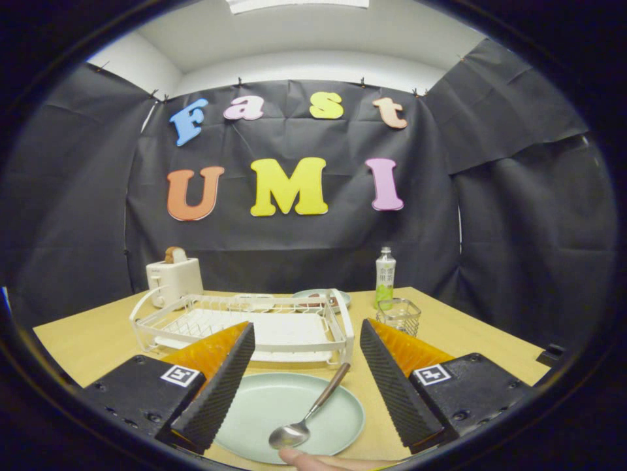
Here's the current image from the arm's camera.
Between the surface at column 198, row 370 and the surface at column 407, row 282, the distance is 996 mm.
The estimated depth of the surface at column 328, row 231 from the camera is 913 mm.
The range from the camera to the surface at column 407, row 282 is 908 mm.
The surface at column 385, row 96 is more remote from the camera than the surface at column 472, row 224 by 152 mm.
